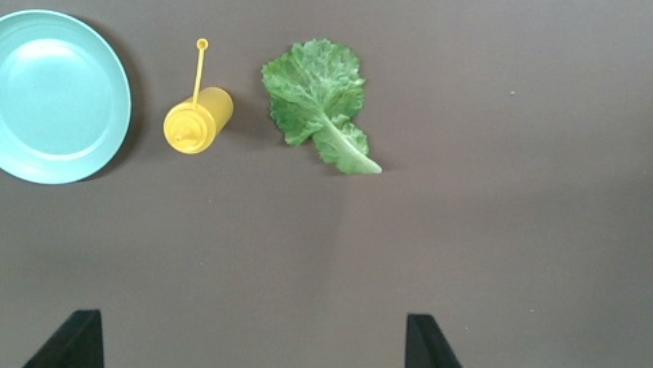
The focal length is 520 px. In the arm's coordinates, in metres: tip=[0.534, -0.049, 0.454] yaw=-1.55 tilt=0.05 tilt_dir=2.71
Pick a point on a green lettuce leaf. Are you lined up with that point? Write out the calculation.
Green lettuce leaf: pixel (314, 86)
Going straight down, the gripper lands at: (288, 125)
Gap right in the picture ≈ 0.030 m
Gap up in the picture ≈ 0.046 m
Picture right, in the arm's axes = (cos(yaw), sin(yaw)) = (cos(-1.55), sin(-1.55)) = (0.021, -1.000)
Picture up, in the arm's axes = (-sin(yaw), cos(yaw)) = (1.000, 0.021)
Move = gap right · picture right + gap up · picture up = 0.030 · (0.021, -1.000) + 0.046 · (1.000, 0.021) = (0.047, -0.029) m
Target = tip + move = (0.534, -0.049) + (0.047, -0.029) = (0.581, -0.078) m
Length of the move = √(0.047² + (-0.029)²) = 0.055 m
Lined up (within 0.02 m)? 0.055 ≥ 0.02, so no
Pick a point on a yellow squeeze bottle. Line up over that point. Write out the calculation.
Yellow squeeze bottle: pixel (196, 121)
Going straight down, the gripper lands at: (288, 125)
Gap right in the picture ≈ -0.080 m
Gap up in the picture ≈ 0.025 m
Picture right, in the arm's axes = (cos(yaw), sin(yaw)) = (cos(-1.55), sin(-1.55)) = (0.021, -1.000)
Picture up, in the arm's axes = (-sin(yaw), cos(yaw)) = (1.000, 0.021)
Move = gap right · picture right + gap up · picture up = -0.080 · (0.021, -1.000) + 0.025 · (1.000, 0.021) = (0.023, 0.081) m
Target = tip + move = (0.534, -0.049) + (0.023, 0.081) = (0.557, 0.032) m
Length of the move = √(0.023² + 0.081²) = 0.084 m
Lined up before the move (within 0.02 m)? 0.084 ≥ 0.02, so no
